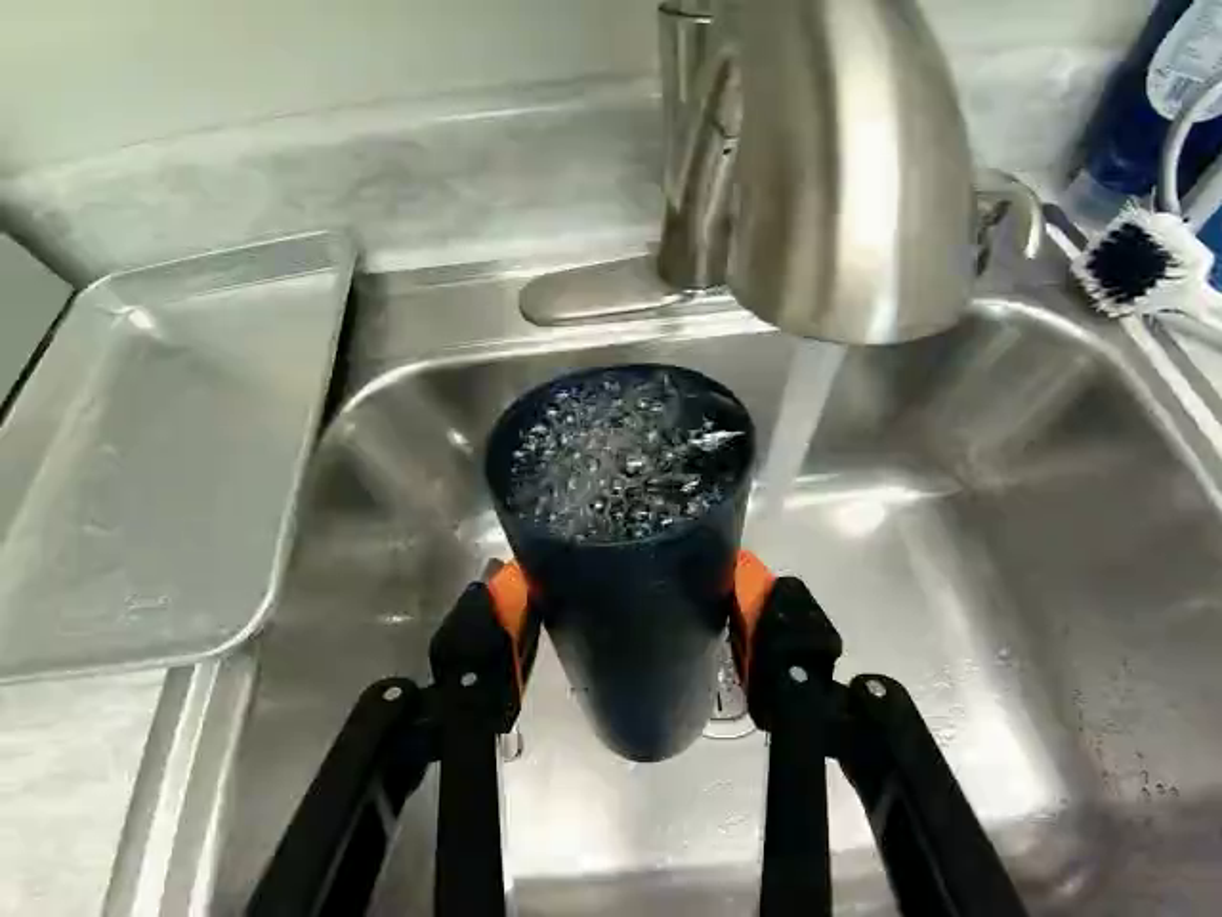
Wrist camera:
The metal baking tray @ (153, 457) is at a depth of 305 mm.
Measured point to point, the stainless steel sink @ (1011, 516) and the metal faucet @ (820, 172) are 422 mm apart.
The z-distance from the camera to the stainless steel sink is 384 mm.
